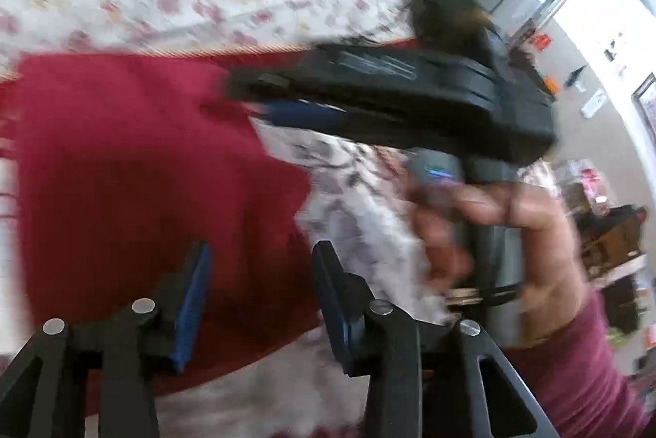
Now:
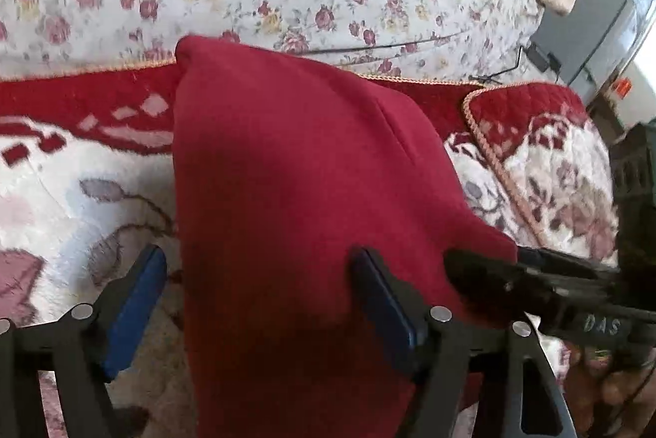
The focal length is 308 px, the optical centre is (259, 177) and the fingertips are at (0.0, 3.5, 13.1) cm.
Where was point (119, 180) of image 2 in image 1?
out of view
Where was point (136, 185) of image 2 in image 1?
[4, 184]
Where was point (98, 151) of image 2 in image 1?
out of view
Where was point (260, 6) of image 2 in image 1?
[103, 3]
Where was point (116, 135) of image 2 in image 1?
out of view
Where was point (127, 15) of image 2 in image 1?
out of view
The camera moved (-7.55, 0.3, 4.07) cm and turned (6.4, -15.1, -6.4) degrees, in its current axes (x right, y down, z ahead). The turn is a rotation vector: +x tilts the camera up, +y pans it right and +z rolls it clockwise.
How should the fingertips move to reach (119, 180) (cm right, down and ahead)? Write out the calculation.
Match in image 1: out of view, so can't triangulate
Estimated depth ~ 17.8 cm
Right of the camera ~ -8.7 cm
Down from the camera ~ 0.2 cm
Offset = (right, down, depth) - fingertips = (-8.7, 0.2, 17.8) - (0.0, 3.5, 13.1) = (-8.7, -3.3, 4.7) cm
Is that point where the fingertips would close? no
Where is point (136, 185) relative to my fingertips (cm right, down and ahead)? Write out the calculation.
Match in image 1: (4, 184)
Lens distortion: too large to triangulate
Estimated depth ~ 17.9 cm
Right of the camera ~ -7.6 cm
Down from the camera ~ 0.5 cm
Offset = (right, down, depth) - fingertips = (-7.6, 0.5, 17.9) - (0.0, 3.5, 13.1) = (-7.6, -3.0, 4.8) cm
Is that point where the fingertips would close? no
